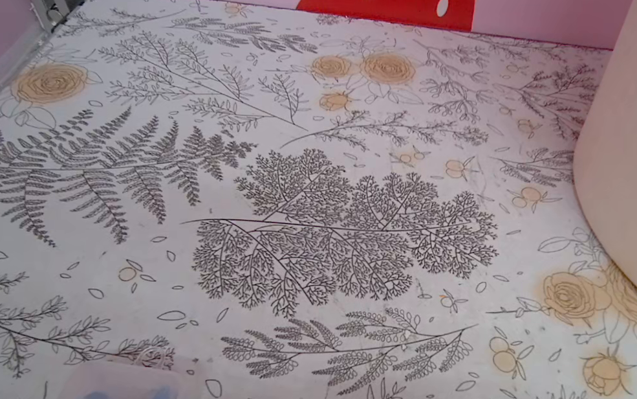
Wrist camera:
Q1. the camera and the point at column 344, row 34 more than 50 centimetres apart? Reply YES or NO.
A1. NO.

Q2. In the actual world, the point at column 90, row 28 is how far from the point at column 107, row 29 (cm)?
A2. 1.2 centimetres.

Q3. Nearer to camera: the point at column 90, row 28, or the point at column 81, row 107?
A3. The point at column 81, row 107.

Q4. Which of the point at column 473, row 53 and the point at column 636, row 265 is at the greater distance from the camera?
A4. The point at column 473, row 53.

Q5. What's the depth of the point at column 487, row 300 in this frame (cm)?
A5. 19.4 centimetres.

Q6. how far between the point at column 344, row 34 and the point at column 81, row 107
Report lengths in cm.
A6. 18.6 centimetres.

